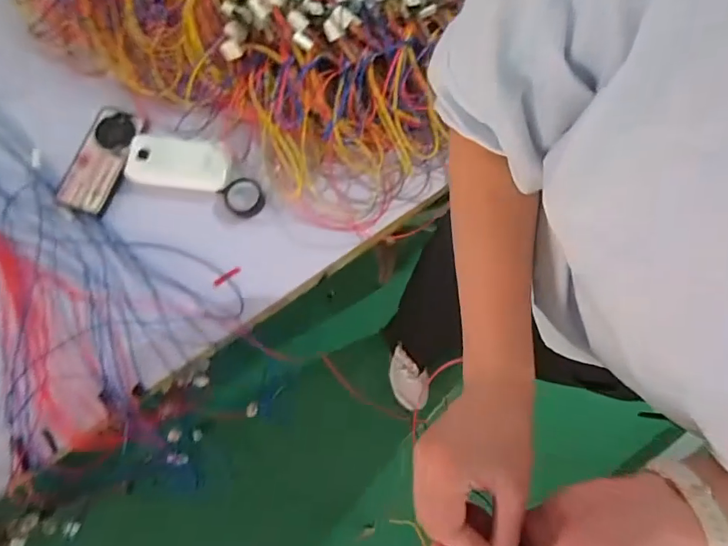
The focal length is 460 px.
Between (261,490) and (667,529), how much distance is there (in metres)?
1.164

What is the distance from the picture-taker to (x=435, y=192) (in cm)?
66.1

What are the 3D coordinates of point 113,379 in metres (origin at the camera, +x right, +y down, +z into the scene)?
(-0.322, 0.137, 0.593)

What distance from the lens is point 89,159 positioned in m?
0.663

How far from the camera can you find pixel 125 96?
68.4 cm

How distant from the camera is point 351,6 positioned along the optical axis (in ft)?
2.143

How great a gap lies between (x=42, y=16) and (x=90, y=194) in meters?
0.259

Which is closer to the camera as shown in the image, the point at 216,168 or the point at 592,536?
the point at 592,536

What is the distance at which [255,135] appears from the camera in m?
0.673

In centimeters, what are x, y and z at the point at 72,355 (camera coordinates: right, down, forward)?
(-37.5, 10.6, 59.4)

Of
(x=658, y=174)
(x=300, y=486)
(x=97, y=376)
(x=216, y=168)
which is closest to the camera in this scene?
(x=658, y=174)

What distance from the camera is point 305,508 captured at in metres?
1.257

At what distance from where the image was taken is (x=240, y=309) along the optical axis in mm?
628

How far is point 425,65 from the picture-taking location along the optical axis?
66.0 cm

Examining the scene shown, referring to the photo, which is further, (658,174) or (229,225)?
(229,225)

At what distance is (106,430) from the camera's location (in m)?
0.612

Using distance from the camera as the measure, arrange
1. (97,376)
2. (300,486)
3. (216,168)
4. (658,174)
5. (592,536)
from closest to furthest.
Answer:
(658,174)
(592,536)
(97,376)
(216,168)
(300,486)

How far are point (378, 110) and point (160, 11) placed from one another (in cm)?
33.2

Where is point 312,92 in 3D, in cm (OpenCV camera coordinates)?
(-6.9, -24.1, 61.7)

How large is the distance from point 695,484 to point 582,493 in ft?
0.218

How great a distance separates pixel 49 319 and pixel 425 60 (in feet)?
2.068

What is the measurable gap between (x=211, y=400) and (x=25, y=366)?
24.69 inches

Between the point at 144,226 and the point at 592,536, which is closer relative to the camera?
the point at 592,536
